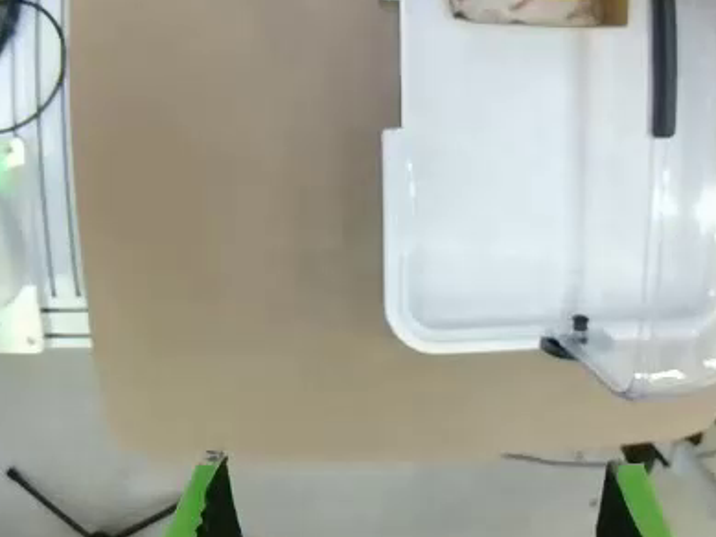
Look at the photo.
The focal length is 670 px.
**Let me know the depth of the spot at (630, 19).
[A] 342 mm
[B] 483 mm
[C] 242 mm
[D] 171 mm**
B

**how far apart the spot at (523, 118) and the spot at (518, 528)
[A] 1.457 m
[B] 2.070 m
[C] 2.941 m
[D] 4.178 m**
A

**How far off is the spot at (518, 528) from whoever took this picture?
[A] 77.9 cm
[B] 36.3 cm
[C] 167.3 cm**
C

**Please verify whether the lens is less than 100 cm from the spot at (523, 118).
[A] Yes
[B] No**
A

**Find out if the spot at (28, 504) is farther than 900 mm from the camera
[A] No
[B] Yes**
B

